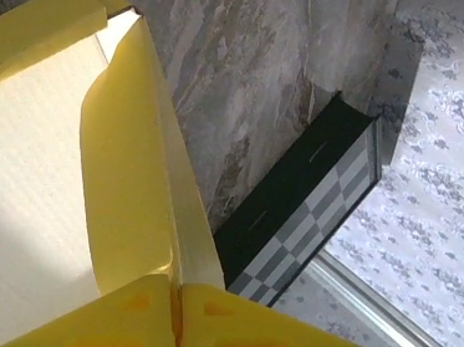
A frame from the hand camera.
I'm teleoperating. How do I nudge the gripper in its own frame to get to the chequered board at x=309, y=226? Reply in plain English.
Measured from the fingertips in gripper coordinates, the chequered board at x=309, y=226 lies 13.8 cm to the right, 23.0 cm down and 31.3 cm forward.
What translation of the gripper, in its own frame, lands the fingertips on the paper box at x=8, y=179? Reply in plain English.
The TCP reaches the paper box at x=8, y=179 after a tool-frame translation of 6.5 cm to the left, 3.7 cm down and 9.7 cm forward.
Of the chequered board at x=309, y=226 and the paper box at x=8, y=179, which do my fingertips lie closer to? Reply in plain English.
Of the chequered board and the paper box at x=8, y=179, the fingers are closer to the paper box.
